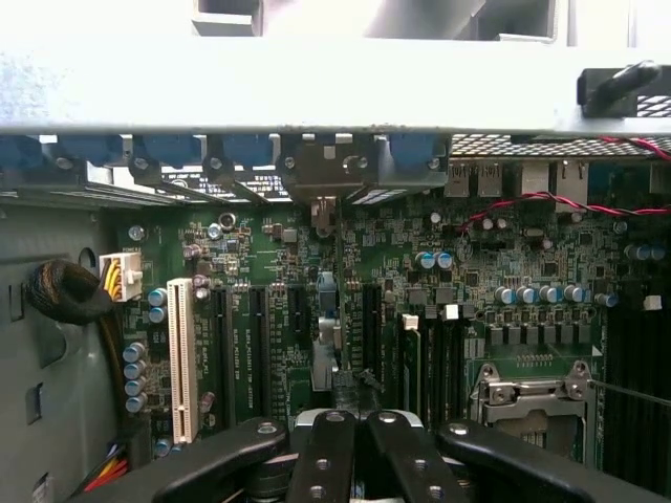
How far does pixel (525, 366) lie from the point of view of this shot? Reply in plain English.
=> 23.7 cm or so.
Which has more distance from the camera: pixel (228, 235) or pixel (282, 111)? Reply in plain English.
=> Pixel (228, 235) is more distant.
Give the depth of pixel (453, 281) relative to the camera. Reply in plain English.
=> Its depth is about 23.2 cm.
